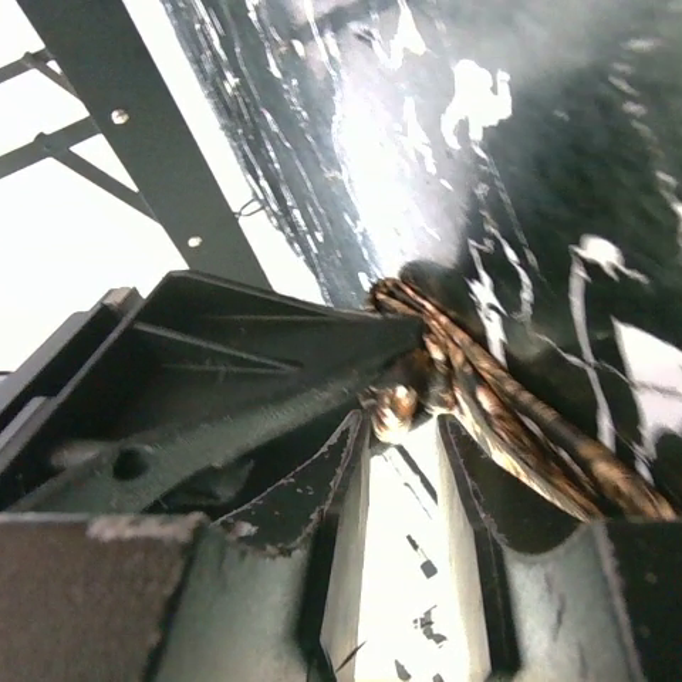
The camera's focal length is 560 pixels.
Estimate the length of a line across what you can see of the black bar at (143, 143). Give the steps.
Real size ≈ 4.8 cm
Edges: (119, 159), (183, 119)
Apparent size = √((183 - 119)² + (159 - 119)²) = 75 px
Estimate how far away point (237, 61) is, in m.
0.220
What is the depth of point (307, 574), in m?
0.069
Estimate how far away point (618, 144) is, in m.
0.061
